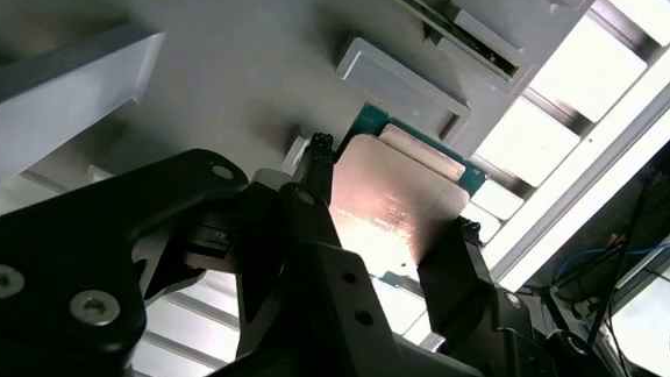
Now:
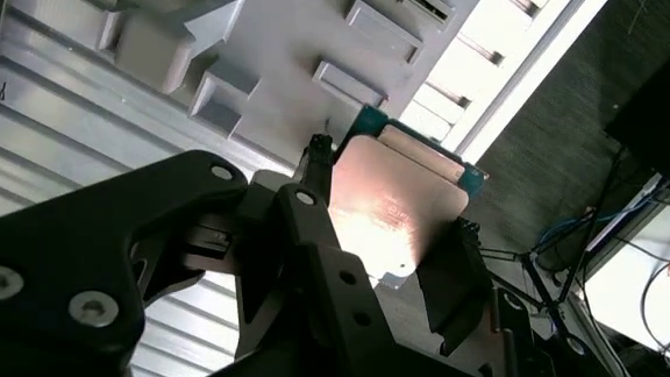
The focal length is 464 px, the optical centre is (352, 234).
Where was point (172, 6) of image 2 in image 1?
[46, 44]
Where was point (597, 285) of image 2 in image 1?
[624, 321]
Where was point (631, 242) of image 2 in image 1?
[662, 275]
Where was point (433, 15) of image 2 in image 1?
[490, 66]
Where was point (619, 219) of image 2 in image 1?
[654, 255]
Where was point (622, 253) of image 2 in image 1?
[653, 286]
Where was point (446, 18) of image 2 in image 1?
[514, 70]
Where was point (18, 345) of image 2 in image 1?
on the gripper
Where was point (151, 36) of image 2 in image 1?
out of view
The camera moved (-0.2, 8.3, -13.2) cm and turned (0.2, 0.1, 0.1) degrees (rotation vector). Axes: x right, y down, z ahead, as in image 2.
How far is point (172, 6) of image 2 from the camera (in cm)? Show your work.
Same point in image 1: (46, 44)
Lens distortion: small
Without the rotation = (46, 44) rotated by (-0.2, -0.1, -0.1) degrees = (45, 46)
Disparity in x = 45 − 172 = -127 px
Pixels from centre = 45 − 352 = -307 px
Depth = (focal length × move right − pixels from centre × move ahead) / disparity = (464 × (-0.2) − (-307) × (-13.2)) / (-127) = (-92.8 − 4052.4) / (-127) = -4145.2 / (-127) = 32.6 cm
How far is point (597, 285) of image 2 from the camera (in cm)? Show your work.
Same point in image 1: (624, 321)
Lens distortion: small
Without the rotation = (624, 321) rotated by (-0.2, -0.1, -0.1) degrees = (623, 322)
Disparity in y = 322 − 285 = 37 px
Pixels from centre = 322 − 234 = 88 px
Depth = (focal length × move down − pixels from centre × move ahead) / disparity = (464 × 8.3 − 88 × (-13.2)) / 37 = (3851.2 − (-1161.6)) / 37 = 5012.8 / 37 = 135.5 cm
